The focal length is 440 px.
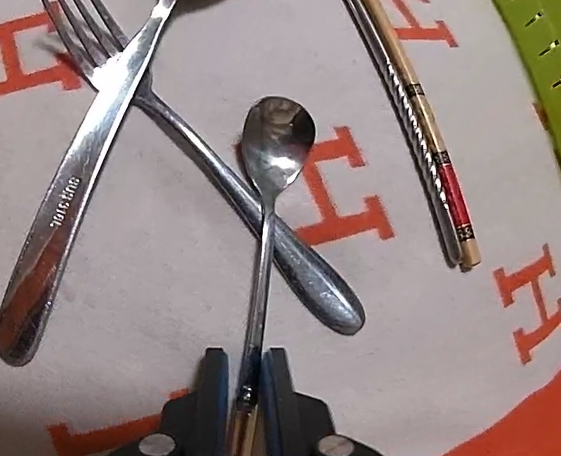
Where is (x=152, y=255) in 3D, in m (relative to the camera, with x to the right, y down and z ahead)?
(-0.039, 0.008, 0.129)

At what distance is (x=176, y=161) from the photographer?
0.138 m

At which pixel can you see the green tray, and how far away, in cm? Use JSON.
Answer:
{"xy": [558, 58], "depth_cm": 19.3}

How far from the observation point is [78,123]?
13.0cm

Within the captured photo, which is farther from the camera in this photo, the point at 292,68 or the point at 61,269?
the point at 292,68

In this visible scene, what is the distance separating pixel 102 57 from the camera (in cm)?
13.8

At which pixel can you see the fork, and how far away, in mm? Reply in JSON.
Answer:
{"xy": [184, 129], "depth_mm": 140}

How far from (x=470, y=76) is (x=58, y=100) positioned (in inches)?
7.31

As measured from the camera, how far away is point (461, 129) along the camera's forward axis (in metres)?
0.182

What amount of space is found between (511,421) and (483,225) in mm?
86

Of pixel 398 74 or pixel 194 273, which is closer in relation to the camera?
pixel 194 273

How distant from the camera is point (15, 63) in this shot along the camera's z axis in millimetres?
128

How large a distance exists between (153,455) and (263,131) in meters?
0.105

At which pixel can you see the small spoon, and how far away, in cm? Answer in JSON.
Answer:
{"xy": [275, 143], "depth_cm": 14.2}

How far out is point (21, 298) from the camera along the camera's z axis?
113 mm

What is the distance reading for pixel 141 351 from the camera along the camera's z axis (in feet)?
0.397

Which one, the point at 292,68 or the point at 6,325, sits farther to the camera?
the point at 292,68

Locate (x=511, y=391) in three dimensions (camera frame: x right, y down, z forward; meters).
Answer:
(0.103, 0.069, 0.161)

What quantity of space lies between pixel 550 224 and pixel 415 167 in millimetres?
89

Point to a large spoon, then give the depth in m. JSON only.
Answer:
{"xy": [113, 107], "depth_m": 0.135}

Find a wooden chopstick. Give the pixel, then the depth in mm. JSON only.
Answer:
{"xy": [394, 48], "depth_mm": 175}

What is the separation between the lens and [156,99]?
0.140 meters
